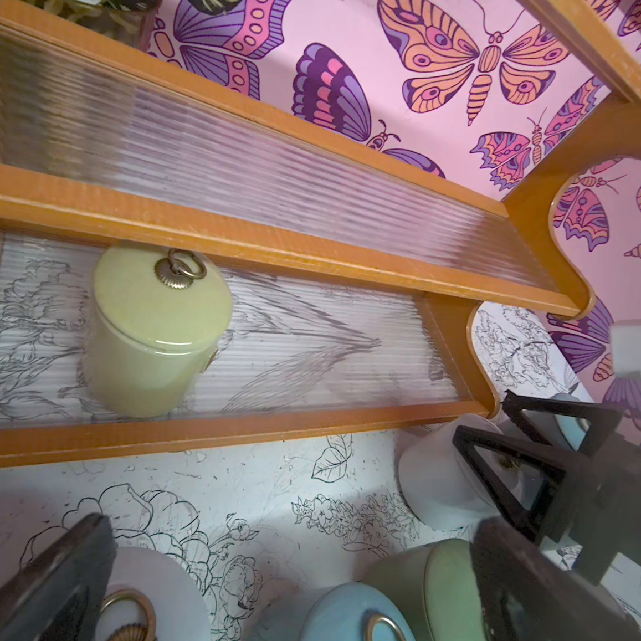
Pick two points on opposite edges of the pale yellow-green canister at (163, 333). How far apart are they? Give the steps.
Actual size ≈ 6.6 cm
Edge pixels: (90, 324), (217, 340)
Size in the image = √((217 − 90)² + (340 − 324)²) = 128 px
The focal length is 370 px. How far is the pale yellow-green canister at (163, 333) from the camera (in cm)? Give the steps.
Depth = focal length × actual size / size in the image = 370 × 6.6 / 128 = 19.1 cm
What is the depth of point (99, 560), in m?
0.088
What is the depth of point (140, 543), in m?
0.230
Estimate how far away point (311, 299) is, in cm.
42.8
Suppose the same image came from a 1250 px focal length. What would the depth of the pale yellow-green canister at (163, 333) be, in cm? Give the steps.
Depth = focal length × actual size / size in the image = 1250 × 6.6 / 128 = 64.5 cm
